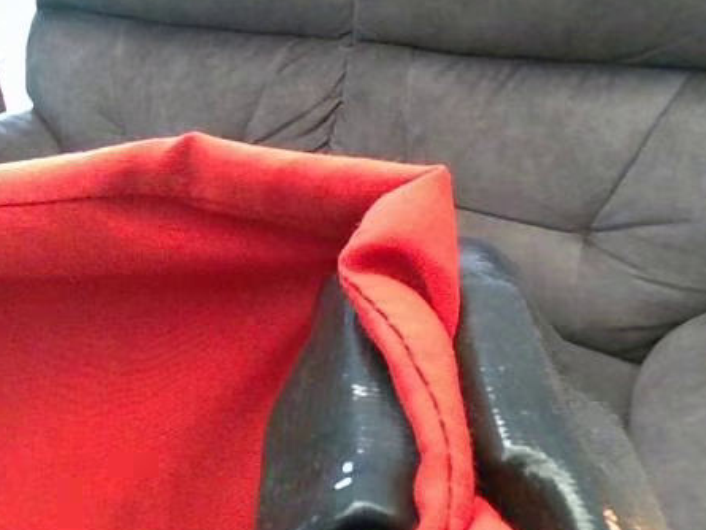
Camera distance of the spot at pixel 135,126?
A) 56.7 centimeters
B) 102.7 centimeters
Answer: B
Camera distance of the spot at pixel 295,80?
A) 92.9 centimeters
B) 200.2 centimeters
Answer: A
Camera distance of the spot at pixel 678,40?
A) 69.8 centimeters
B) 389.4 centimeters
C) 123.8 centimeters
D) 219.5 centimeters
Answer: A
